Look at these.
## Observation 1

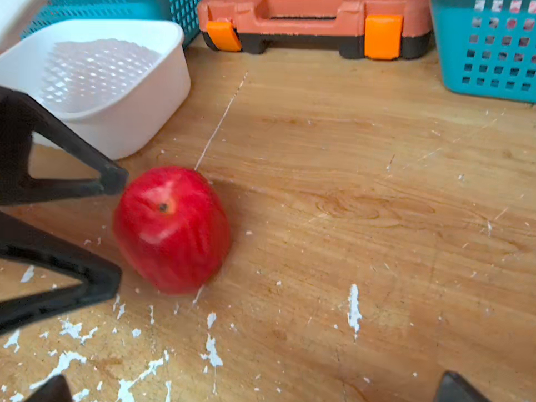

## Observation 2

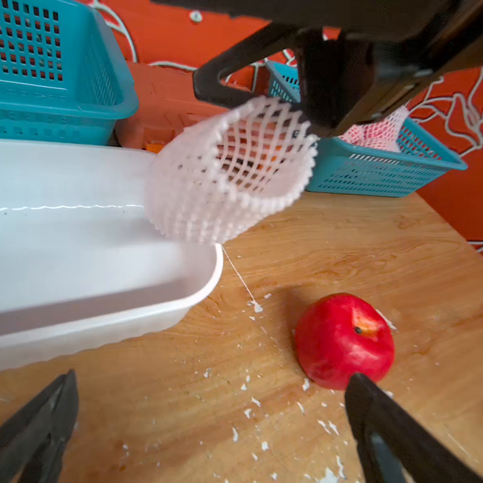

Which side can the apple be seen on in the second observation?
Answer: right
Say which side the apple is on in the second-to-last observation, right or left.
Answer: left
